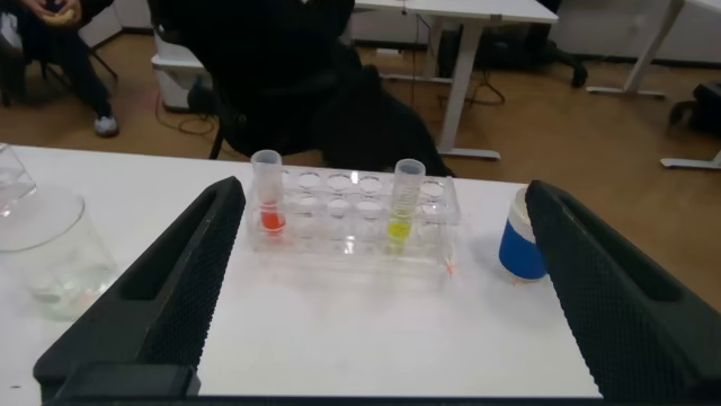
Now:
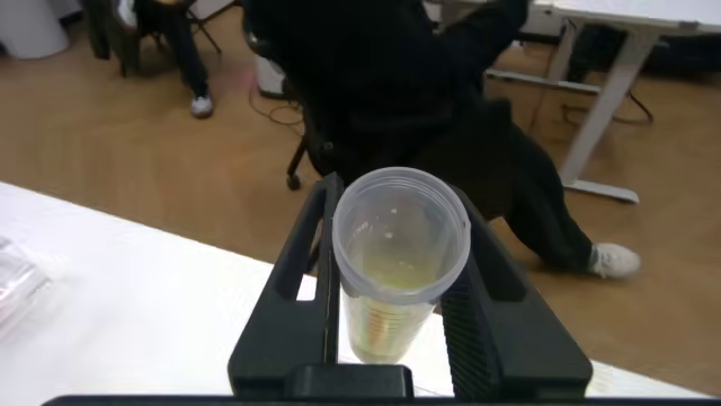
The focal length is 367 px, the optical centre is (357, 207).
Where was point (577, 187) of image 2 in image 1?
[452, 153]
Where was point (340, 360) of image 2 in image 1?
[271, 198]
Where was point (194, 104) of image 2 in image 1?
[98, 124]
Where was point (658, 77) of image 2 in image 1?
[504, 69]
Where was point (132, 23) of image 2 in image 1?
[17, 44]
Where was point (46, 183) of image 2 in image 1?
out of view
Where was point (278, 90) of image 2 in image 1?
[185, 105]
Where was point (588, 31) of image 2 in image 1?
[446, 37]
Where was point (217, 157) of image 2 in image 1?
hidden
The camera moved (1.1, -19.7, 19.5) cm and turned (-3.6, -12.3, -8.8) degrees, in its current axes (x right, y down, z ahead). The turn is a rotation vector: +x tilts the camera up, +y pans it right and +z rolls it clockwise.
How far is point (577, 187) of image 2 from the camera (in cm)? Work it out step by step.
In image 1: (452, 153)
Lens distortion: small
Without the rotation = (452, 153) rotated by (3.6, 12.3, 8.8) degrees = (554, 147)
Shift in y = 147 - 187 = -40 px
Pixels from centre = 147 - 207 = -60 px
Depth = (focal length · move down - pixels from centre · move ahead) / shift = (367 · (-19.7) - (-60) · 19.5) / (-40) = (-7229.9 - (-1170)) / (-40) = -6059.9 / (-40) = 151.5 cm
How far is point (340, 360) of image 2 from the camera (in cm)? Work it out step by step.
In image 1: (271, 198)
Lens distortion: small
Without the rotation = (271, 198) rotated by (3.6, 12.3, 8.8) degrees = (355, 169)
Shift in y = 169 - 360 = -191 px
Pixels from centre = 169 - 207 = -38 px
Depth = (focal length · move down - pixels from centre · move ahead) / shift = (367 · (-19.7) - (-38) · 19.5) / (-191) = (-7229.9 - (-741)) / (-191) = -6488.9 / (-191) = 34.0 cm
